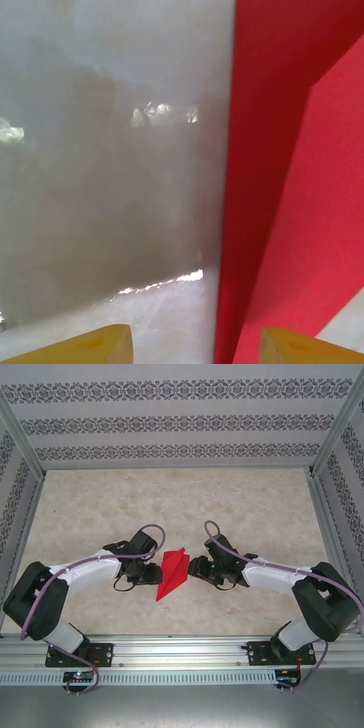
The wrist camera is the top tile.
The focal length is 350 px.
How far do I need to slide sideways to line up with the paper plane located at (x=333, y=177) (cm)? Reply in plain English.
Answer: Laterally, the paper plane located at (x=333, y=177) lies away from the gripper tips by 4.7 cm right.
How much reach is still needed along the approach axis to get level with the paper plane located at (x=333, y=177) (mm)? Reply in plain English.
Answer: Ignoring sideways offset, the paper plane located at (x=333, y=177) is ahead of the fingertips along the gripper's pointing direction by 46 mm.
